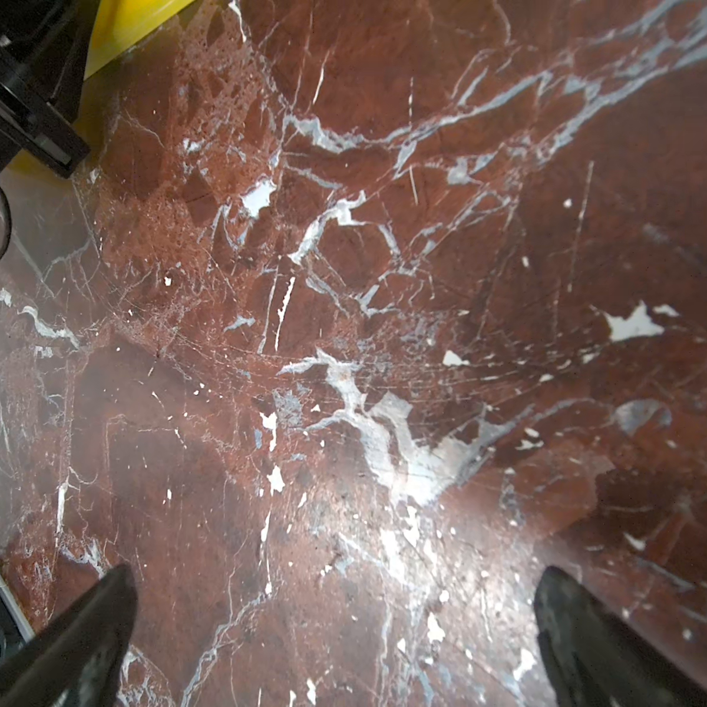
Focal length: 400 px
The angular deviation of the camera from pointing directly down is 31 degrees.
